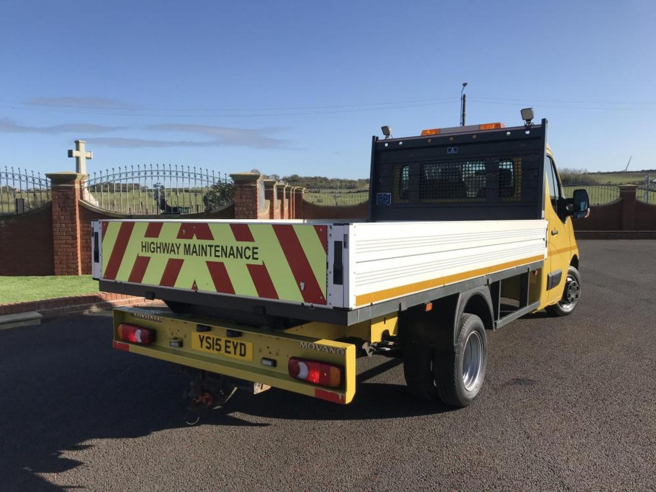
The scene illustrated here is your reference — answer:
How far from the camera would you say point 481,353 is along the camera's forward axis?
181 inches

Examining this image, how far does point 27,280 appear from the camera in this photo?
10297 millimetres

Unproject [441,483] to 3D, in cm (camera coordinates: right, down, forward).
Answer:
(71, 147, 317)

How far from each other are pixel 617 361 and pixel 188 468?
4.66 meters

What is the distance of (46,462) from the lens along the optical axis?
11.3 feet

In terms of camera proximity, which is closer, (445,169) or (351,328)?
(351,328)

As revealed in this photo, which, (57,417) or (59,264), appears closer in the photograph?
(57,417)

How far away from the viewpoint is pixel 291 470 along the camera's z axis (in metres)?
3.34

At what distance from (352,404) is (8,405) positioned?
9.70 ft

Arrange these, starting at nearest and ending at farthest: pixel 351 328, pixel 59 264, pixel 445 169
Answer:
pixel 351 328
pixel 445 169
pixel 59 264

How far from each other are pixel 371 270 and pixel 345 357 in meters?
0.60

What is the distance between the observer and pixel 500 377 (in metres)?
5.16

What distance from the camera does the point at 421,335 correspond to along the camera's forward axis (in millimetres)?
4086

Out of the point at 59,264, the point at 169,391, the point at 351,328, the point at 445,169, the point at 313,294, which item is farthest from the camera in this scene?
the point at 59,264

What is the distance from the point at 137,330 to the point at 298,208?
21606mm

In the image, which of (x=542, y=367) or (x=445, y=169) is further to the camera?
(x=445, y=169)

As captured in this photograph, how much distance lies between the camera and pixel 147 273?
3949mm

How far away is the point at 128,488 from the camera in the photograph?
10.3 feet

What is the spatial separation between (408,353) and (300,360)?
3.91 ft

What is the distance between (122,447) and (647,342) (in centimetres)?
608

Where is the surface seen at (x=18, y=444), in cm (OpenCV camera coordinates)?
(-223, 144, 370)

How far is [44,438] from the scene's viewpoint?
3803 mm

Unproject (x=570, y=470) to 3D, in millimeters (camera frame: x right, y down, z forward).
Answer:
(1573, 1458, 3326)
